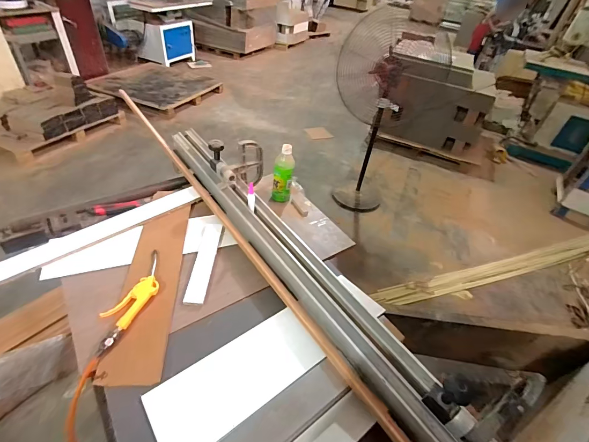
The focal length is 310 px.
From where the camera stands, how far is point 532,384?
482 millimetres

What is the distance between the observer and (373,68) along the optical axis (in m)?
1.832

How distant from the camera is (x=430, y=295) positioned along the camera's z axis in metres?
1.789

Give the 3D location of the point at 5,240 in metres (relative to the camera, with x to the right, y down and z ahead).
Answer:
(-0.782, 0.052, 0.834)

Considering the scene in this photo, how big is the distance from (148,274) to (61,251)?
245mm

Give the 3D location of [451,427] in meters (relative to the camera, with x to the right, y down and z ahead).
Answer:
(0.264, 0.346, 0.517)

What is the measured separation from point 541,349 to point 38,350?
2.133m

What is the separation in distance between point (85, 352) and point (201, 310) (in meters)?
0.241

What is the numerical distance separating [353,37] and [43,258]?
1.740 meters

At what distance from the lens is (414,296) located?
1.796m

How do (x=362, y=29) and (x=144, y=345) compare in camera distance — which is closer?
(x=144, y=345)

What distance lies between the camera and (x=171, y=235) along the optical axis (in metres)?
0.888

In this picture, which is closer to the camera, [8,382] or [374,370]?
[374,370]

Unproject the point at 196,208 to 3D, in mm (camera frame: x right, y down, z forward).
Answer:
(-318, -41, 1000)

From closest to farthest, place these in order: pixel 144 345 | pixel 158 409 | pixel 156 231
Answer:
pixel 158 409
pixel 144 345
pixel 156 231

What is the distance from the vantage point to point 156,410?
1.887ft

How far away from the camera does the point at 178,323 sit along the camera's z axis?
0.704m

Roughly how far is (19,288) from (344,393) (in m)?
1.815

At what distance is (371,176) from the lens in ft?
9.357

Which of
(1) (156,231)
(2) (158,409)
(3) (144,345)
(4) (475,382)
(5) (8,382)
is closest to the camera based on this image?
(2) (158,409)

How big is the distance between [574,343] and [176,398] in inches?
63.59

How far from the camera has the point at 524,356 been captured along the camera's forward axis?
4.696 feet

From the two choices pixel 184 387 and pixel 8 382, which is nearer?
pixel 184 387
